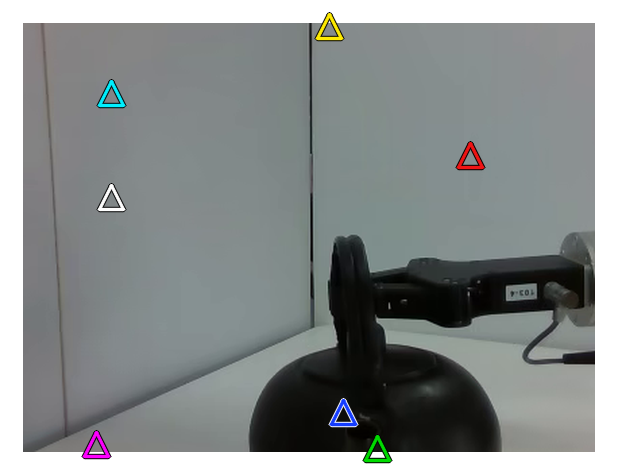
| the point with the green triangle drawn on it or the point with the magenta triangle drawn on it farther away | The point with the magenta triangle drawn on it |
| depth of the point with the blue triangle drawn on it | 40.3 centimeters |
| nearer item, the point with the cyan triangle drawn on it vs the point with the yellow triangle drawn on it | The point with the cyan triangle drawn on it |
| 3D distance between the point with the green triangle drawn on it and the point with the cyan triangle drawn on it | 39.5 centimeters |
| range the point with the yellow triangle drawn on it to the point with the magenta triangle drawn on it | 54.6 centimeters |
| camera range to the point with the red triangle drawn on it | 88.8 centimeters |
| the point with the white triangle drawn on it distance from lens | 66.5 centimeters |
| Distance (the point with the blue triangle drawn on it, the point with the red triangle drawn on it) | 53.6 centimeters |
